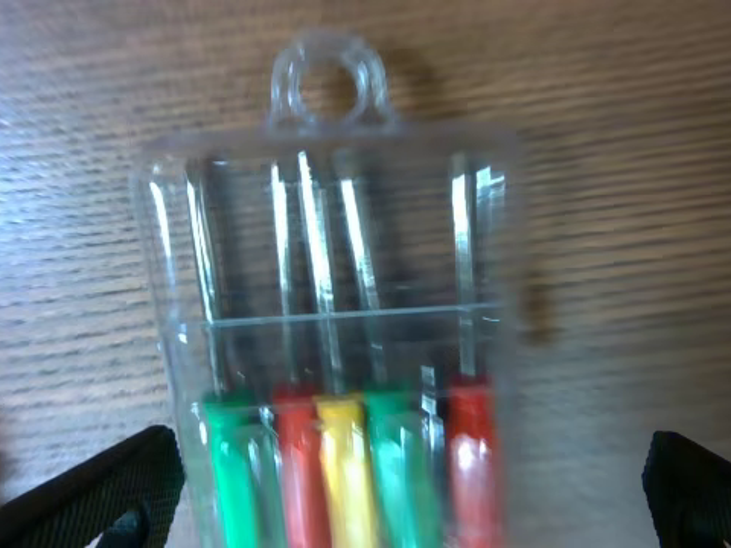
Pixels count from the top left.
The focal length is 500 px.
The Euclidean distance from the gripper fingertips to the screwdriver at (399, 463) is 1.6cm.
